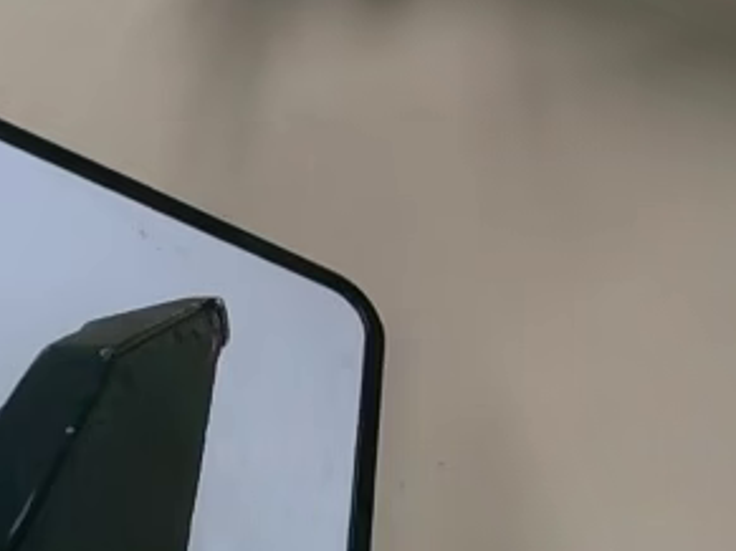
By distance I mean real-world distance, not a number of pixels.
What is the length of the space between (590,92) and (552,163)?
3.5 cm

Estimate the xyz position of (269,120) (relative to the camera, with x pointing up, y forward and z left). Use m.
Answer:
(0.050, 0.324, 0.031)

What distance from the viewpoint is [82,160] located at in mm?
223

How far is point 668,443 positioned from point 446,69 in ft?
0.516

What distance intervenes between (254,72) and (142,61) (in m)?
0.043

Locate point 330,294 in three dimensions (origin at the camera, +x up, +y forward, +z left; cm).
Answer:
(-0.4, 24.1, 0.9)

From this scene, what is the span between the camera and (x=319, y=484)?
0.672 feet

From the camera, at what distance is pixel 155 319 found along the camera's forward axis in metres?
0.092

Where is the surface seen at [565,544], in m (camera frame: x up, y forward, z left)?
(-0.056, 0.207, -0.041)

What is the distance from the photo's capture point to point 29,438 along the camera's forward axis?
7.0cm

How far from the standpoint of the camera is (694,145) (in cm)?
28.6

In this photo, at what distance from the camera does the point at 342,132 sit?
0.313 metres

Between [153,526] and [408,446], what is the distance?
14.9 centimetres

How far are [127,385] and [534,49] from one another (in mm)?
273

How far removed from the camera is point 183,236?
227 mm

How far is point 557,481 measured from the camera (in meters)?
0.217

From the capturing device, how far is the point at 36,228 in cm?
20.5
